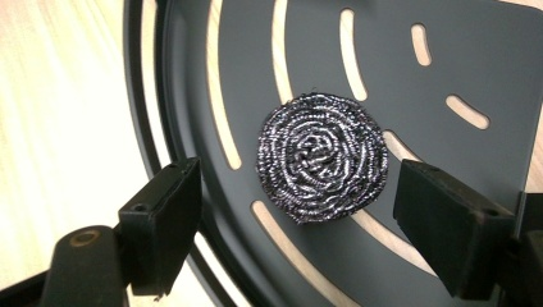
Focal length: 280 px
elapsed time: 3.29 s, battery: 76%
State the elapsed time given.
3.29 s

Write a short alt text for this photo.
A coiled metal scourer on a black slotted tray, seen between two gripper fingers.

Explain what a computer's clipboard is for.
It temporarily holds copied or cut data so that it can be pasted elsewhere.

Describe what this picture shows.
A round metal scourer sits on a dark slotted tray on a light wooden surface, with two black gripper fingers on either side of it.

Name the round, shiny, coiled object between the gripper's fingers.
A metal scourer

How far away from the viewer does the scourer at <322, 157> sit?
4.6 inches

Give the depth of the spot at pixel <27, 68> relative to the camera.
7.2 inches

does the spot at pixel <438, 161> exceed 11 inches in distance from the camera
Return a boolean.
false

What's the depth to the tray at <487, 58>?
6.1 inches

